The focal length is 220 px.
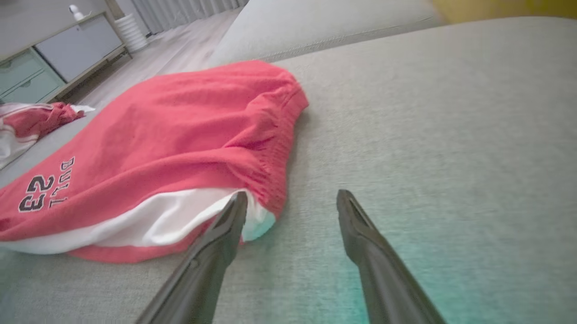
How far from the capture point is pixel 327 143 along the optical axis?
16.9 centimetres

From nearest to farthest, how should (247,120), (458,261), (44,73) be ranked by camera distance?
(458,261) < (247,120) < (44,73)

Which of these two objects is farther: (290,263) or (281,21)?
(281,21)

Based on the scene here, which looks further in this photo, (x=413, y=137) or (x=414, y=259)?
(x=413, y=137)

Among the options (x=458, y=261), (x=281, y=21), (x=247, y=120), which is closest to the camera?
(x=458, y=261)

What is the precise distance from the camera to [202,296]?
0.06 metres

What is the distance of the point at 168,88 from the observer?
16.6cm

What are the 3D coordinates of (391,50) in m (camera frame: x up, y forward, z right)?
(0.152, 0.256, 0.121)

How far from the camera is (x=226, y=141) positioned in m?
0.14

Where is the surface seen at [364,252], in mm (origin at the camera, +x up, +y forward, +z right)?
(-25, 76, 26)

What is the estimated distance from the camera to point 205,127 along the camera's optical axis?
0.456 feet

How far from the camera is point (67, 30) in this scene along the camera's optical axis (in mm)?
1776

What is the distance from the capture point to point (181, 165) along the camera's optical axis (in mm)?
127

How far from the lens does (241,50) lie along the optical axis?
0.50m

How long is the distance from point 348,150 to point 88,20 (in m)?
3.04

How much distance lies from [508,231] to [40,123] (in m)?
0.65

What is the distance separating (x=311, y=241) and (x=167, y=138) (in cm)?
11.4

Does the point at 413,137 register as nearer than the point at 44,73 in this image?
Yes

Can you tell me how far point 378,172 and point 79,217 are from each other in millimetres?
198

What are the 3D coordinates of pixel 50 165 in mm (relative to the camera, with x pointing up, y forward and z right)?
(13, 194, -220)

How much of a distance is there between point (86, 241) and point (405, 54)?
0.33m

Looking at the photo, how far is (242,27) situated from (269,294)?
0.67m

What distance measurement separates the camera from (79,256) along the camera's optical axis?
0.16 metres
